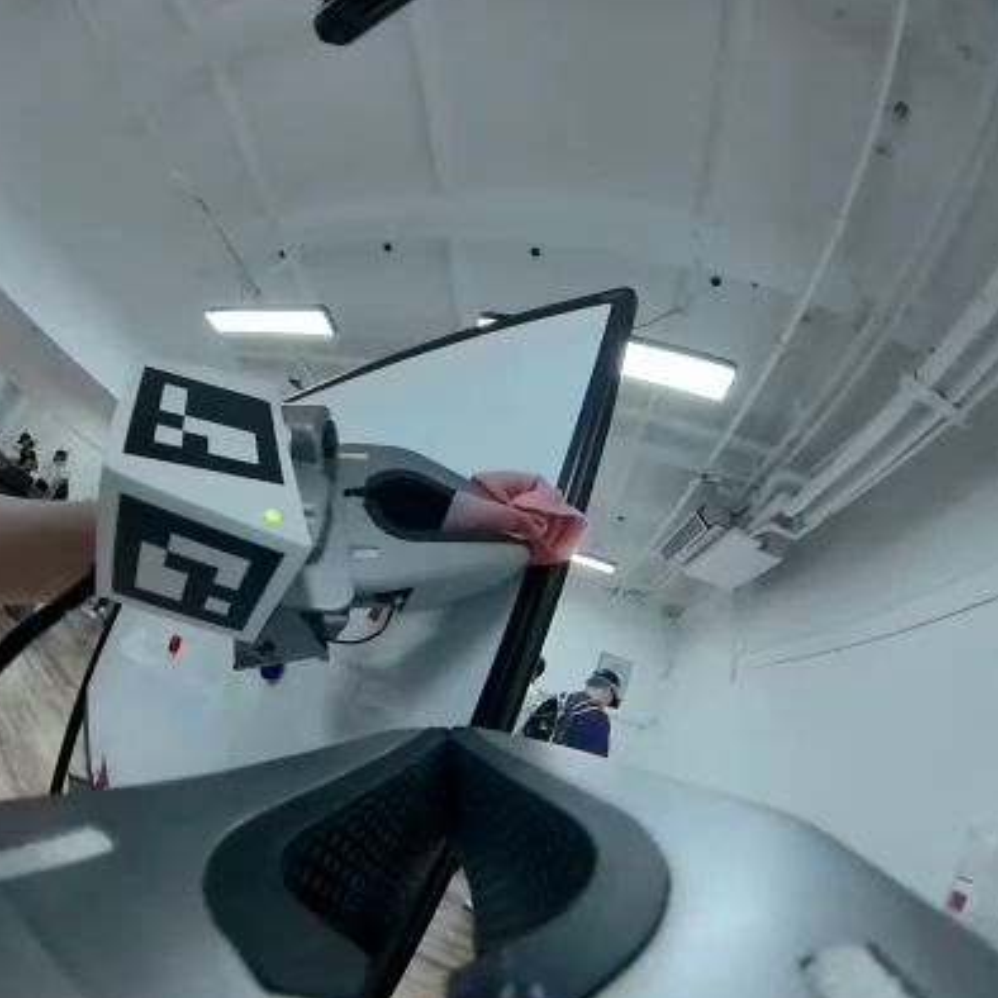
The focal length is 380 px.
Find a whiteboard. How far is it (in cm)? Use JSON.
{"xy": [510, 396], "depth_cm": 33.8}
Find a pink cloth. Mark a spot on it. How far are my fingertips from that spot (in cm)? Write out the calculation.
Where the fingertips would meet: pixel (422, 712), depth ~ 10.7 cm
Pink cloth: pixel (523, 507), depth ~ 20.6 cm
Ahead = object depth - fingertip depth = 20.6 - 10.7 = 9.9 cm
Right of the fingertips ~ 5.0 cm
Down from the fingertips ~ -6.7 cm
Total distance = sqrt(ahead**2 + right**2 + down**2) = sqrt(9.9**2 + 5.0**2 + (-6.7)**2) = 13.0 cm
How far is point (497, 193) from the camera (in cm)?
198.9
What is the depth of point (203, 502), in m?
0.098
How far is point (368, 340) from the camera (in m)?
3.756
